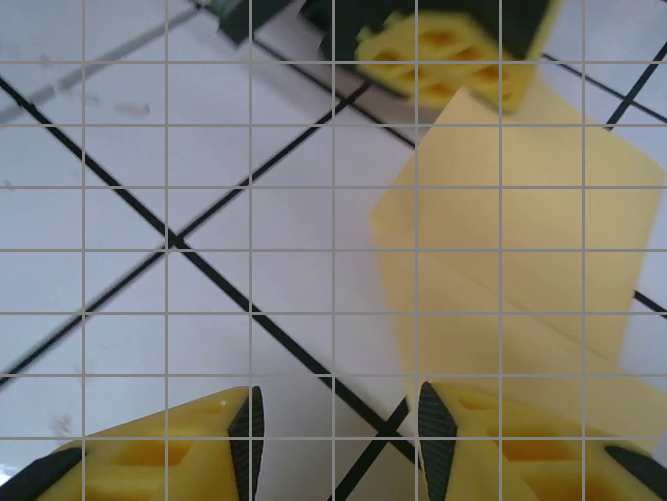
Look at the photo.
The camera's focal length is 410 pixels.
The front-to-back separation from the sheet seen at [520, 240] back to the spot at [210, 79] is 4.5 centimetres.
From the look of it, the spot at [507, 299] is 14.2 centimetres from the camera.
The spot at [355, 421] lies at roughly 12.8 centimetres from the camera.
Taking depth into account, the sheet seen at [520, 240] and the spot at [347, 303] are 6.6 centimetres apart.
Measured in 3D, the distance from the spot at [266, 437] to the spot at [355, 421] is 2.8 centimetres.
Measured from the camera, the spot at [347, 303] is 14.6 centimetres away.
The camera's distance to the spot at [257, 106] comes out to 18.6 centimetres.
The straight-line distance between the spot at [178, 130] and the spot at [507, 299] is 14.9 centimetres.
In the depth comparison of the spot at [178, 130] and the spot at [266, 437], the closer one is the spot at [266, 437].
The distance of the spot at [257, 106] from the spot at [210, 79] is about 2.9 centimetres.
